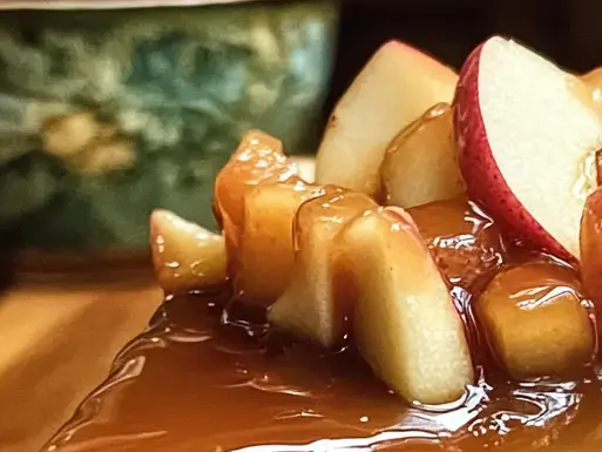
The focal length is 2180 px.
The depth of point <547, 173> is 24.3 cm.
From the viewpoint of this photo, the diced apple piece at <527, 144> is 24.4 cm away.
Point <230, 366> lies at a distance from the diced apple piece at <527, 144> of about 4.3 cm.
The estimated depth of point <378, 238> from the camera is 22.3 cm.
